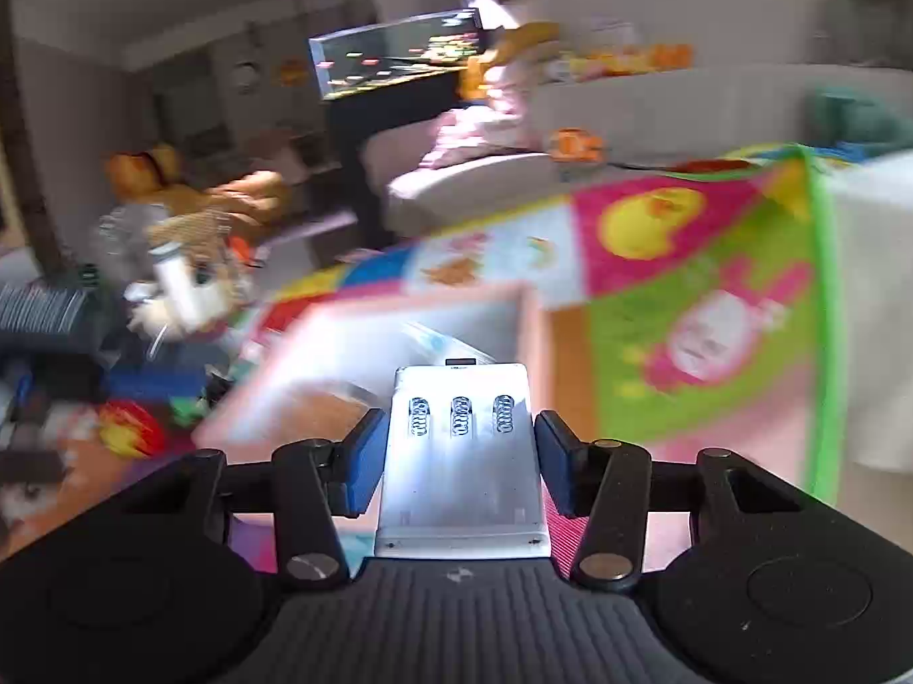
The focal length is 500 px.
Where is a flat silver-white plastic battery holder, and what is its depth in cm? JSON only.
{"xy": [461, 452], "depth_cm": 11.7}
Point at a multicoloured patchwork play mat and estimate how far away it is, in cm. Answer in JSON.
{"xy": [686, 278], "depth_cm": 37.5}
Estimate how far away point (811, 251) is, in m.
0.247
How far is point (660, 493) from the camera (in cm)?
8.3
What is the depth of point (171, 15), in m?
3.656
